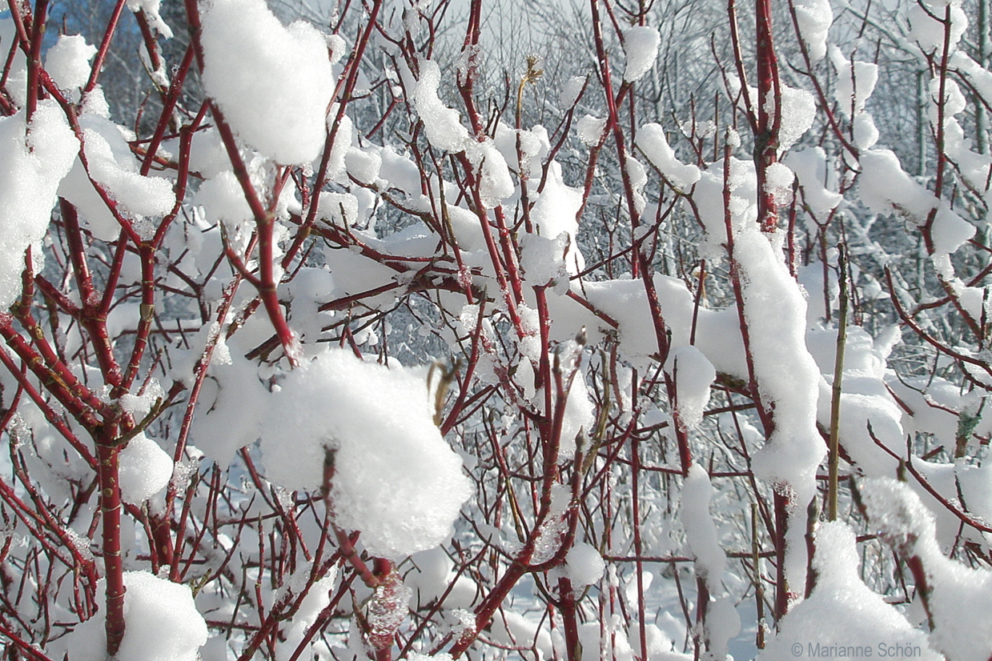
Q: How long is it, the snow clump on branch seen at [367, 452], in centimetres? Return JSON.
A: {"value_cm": 12.0}
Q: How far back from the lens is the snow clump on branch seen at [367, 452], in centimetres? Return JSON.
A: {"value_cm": 45.6}
